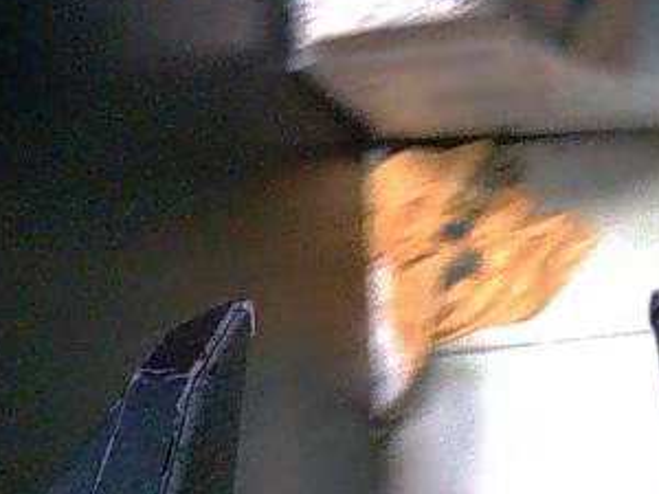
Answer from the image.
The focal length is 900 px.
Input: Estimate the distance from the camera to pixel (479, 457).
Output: 679 millimetres.
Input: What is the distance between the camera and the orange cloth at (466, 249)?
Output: 679 millimetres.
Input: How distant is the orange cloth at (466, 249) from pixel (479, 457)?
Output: 157 millimetres.
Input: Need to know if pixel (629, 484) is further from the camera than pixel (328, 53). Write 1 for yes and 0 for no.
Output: 1
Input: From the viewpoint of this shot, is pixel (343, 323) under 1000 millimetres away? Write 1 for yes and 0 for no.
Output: 1
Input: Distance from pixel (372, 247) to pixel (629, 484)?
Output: 253 millimetres.
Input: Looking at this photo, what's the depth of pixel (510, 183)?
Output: 697 millimetres.
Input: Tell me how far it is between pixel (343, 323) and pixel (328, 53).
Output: 186 millimetres.
